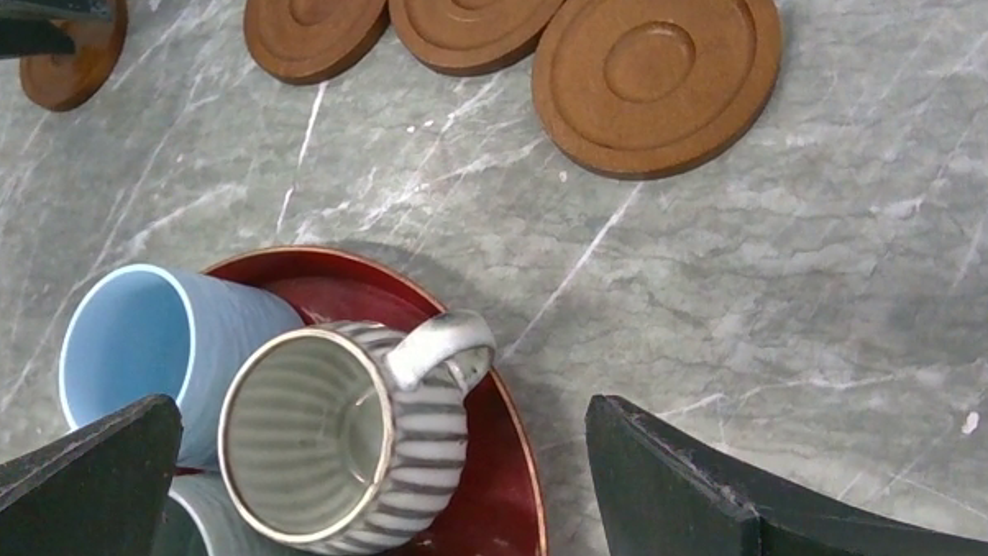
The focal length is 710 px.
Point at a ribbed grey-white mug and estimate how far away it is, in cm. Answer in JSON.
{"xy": [345, 417], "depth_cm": 34.7}
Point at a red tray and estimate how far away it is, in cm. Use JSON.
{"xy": [484, 540], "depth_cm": 32.2}
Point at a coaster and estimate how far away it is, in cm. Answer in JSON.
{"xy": [658, 56], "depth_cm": 32.6}
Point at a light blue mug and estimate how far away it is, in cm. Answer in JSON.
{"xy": [204, 310], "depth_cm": 32.2}
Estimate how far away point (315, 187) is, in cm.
41.3
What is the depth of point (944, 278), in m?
0.264
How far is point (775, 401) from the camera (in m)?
0.282
